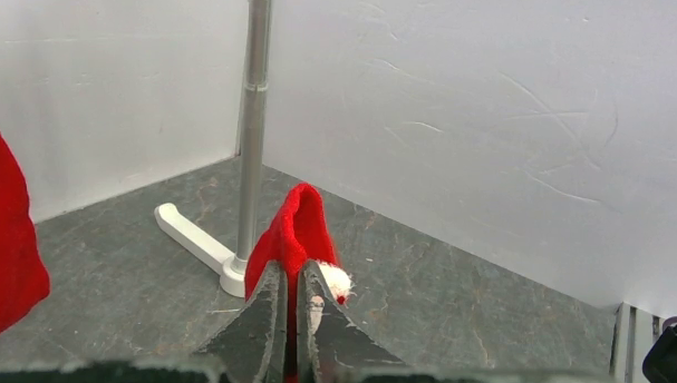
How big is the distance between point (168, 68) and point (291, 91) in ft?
0.782

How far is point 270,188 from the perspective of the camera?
87.4 centimetres

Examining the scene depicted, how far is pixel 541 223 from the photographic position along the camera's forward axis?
0.767 m

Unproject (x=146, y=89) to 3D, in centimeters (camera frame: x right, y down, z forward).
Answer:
(-30.7, -16.3, 75.3)

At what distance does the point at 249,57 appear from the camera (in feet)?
1.526

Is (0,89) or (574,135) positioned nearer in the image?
(0,89)

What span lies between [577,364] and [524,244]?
22.9cm

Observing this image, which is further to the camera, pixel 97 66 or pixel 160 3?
pixel 160 3

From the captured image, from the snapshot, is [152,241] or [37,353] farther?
[152,241]

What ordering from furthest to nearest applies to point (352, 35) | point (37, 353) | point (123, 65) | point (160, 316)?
point (352, 35)
point (123, 65)
point (160, 316)
point (37, 353)

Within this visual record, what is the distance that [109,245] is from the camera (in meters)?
0.618

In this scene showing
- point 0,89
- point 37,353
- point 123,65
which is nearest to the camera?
point 37,353

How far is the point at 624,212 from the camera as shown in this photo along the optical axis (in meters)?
0.710

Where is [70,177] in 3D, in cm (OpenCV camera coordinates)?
(-39.7, -2.1, 68.4)

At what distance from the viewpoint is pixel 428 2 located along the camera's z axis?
75.7 centimetres

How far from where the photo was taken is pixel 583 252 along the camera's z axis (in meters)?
0.750

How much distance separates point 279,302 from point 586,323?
0.692 meters

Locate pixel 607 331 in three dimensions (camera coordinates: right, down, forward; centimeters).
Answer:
(36.5, 19.2, 67.6)

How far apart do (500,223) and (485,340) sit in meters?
0.248

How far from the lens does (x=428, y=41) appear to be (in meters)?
0.773

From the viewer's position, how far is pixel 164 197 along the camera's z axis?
2.509 feet

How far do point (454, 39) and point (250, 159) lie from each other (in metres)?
0.410

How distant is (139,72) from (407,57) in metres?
0.425
